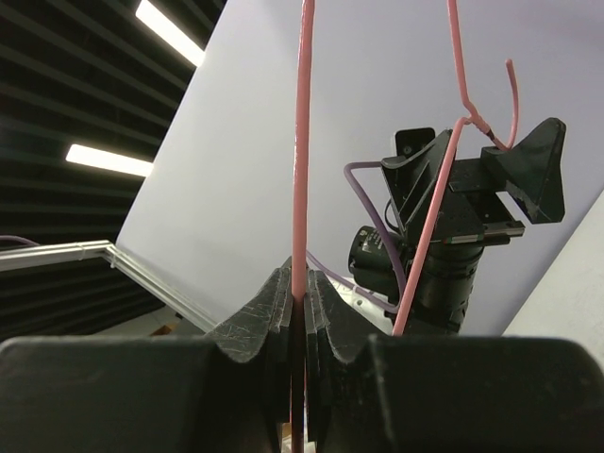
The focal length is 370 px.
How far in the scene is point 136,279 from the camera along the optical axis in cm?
93.2

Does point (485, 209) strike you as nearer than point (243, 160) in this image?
Yes

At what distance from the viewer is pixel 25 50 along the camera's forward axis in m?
1.70

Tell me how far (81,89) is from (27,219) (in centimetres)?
84.2

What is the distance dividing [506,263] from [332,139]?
45.4 cm

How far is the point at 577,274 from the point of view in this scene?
2.045 ft

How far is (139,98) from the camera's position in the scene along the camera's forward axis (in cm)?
238.9

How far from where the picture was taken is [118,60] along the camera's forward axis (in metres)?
2.13

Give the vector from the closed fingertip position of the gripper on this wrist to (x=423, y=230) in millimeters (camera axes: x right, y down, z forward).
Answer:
(89, -15, 109)

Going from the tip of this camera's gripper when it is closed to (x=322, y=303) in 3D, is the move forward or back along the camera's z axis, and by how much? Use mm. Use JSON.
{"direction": "back", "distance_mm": 49}

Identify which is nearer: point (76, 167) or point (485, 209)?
point (485, 209)

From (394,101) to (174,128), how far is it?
54.5cm

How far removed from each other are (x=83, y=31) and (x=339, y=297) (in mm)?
2329

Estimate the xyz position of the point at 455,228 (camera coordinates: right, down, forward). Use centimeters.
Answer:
(11.8, 0.3, 28.0)

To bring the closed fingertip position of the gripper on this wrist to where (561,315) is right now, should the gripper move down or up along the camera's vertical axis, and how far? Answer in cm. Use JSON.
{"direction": "down", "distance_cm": 12.9}

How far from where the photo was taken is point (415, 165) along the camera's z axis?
0.29 m

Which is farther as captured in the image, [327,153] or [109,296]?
[109,296]

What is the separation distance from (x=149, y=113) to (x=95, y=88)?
1.515 ft

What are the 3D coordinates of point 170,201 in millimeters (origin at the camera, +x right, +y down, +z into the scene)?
(-330, -60, 944)

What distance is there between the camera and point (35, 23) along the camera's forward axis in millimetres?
1657

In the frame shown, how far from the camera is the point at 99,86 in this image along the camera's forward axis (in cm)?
210.9

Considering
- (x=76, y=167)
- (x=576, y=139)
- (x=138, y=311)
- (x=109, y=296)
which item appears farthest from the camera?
(x=138, y=311)

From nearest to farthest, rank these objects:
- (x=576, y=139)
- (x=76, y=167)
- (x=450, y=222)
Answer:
(x=450, y=222), (x=576, y=139), (x=76, y=167)

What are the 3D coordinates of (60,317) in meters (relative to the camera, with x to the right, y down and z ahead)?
(-1.779, 0.688, 2.735)

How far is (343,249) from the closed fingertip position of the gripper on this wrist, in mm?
687

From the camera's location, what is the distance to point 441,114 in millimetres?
786

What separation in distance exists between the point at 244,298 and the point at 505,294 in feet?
1.88
